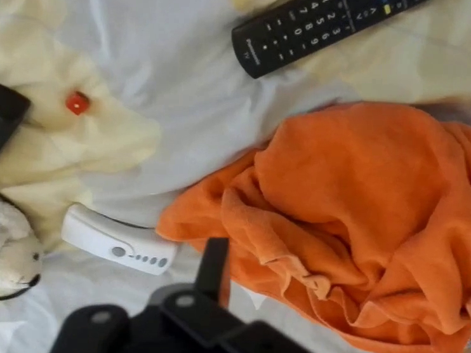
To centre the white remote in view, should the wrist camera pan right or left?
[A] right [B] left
B
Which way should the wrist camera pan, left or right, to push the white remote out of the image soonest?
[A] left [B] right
B
